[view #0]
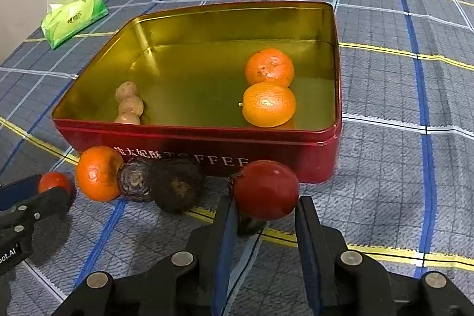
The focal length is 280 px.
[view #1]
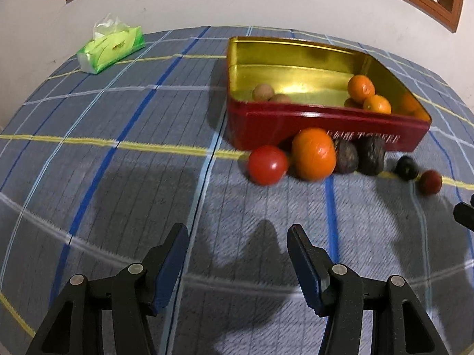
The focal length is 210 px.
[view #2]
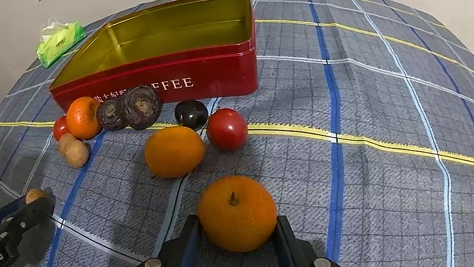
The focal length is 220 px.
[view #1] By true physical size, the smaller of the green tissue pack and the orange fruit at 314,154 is the orange fruit.
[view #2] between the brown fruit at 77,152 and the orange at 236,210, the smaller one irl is the brown fruit.
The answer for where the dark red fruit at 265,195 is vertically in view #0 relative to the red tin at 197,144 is down.
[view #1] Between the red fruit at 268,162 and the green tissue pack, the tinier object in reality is the red fruit.
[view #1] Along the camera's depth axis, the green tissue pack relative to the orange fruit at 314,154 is farther.
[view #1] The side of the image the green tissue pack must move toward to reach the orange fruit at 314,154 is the right.
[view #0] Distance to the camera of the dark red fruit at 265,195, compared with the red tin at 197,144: closer.
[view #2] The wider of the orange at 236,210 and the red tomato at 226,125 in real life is the orange.
